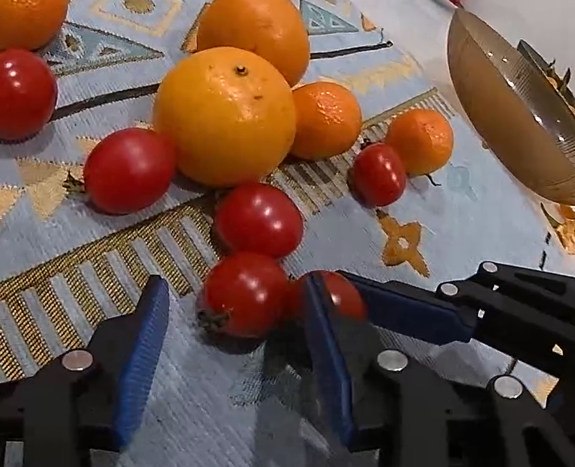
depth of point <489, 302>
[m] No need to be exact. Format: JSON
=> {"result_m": 0.14}
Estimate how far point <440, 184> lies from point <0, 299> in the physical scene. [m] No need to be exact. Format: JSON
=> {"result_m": 0.25}
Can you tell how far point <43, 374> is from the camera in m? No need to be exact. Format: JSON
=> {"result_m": 0.07}
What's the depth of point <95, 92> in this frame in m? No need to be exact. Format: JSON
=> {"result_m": 0.15}
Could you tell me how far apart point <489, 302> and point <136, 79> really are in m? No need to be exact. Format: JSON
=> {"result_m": 0.18}
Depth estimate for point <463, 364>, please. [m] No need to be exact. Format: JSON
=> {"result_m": 0.19}
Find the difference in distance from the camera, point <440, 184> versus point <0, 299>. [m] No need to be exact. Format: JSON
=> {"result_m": 0.16}
